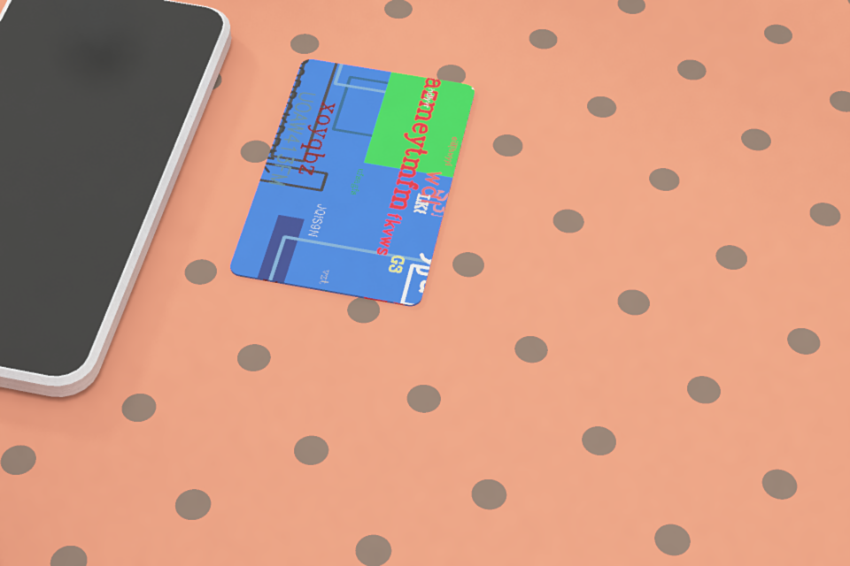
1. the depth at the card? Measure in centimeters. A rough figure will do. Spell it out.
Forty-nine centimetres.
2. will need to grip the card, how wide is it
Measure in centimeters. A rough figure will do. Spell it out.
Five centimetres.
